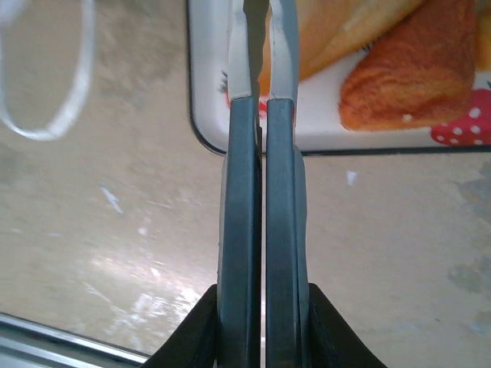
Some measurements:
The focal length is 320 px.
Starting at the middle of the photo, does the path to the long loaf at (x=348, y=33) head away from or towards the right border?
towards
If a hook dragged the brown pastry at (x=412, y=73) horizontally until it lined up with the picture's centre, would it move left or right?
left
